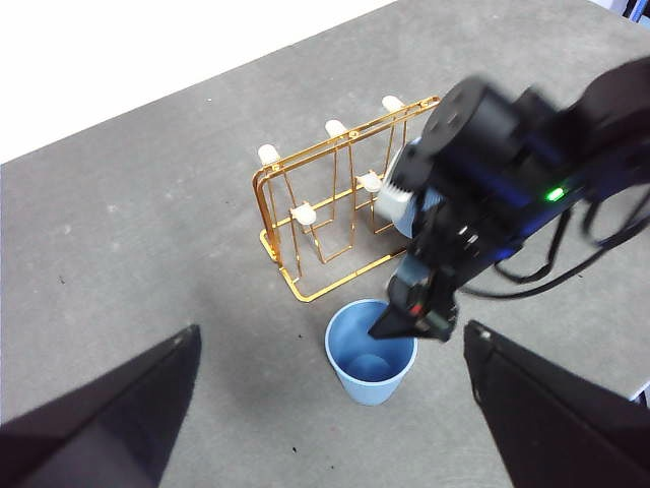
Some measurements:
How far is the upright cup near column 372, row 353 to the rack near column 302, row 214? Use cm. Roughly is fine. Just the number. 18
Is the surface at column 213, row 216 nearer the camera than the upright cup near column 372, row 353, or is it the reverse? upright cup near column 372, row 353
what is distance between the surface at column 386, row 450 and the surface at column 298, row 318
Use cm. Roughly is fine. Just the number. 18
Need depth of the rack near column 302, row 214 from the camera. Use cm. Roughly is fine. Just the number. 46
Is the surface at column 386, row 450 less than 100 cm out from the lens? yes
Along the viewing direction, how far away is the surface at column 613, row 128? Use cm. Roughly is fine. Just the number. 27
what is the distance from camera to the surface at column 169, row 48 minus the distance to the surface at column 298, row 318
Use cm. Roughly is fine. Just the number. 20
